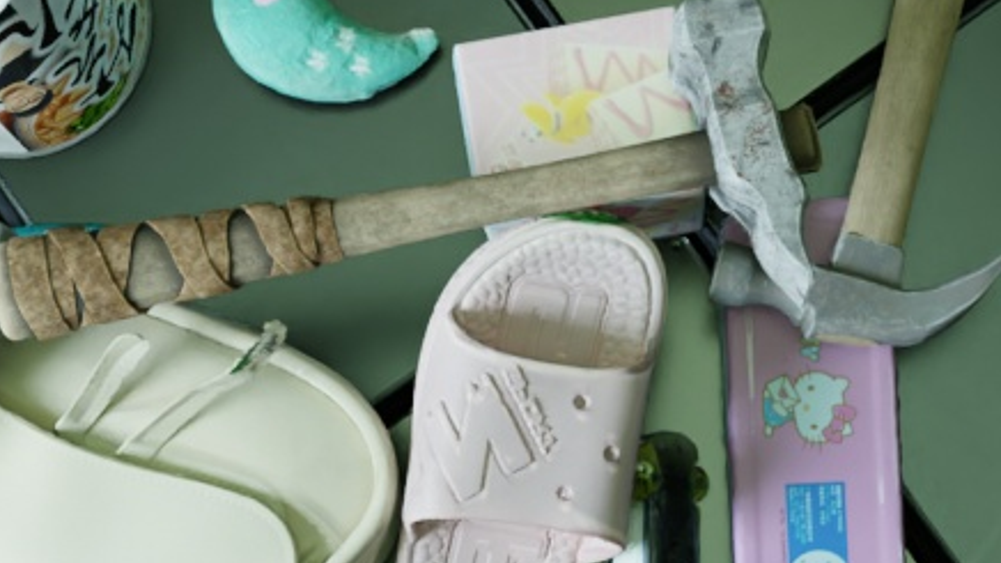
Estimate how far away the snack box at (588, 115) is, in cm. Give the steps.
Edge pixels: (467, 161), (696, 120)
True size ~ 9.8 cm
Size in the image = sqrt((696 - 467)**2 + (161 - 120)**2) = 233 px
Focal length ~ 2110 px
Distance from the camera = focal length * true size / size in the image = 2110 * 9.8 / 233 = 88.7 cm
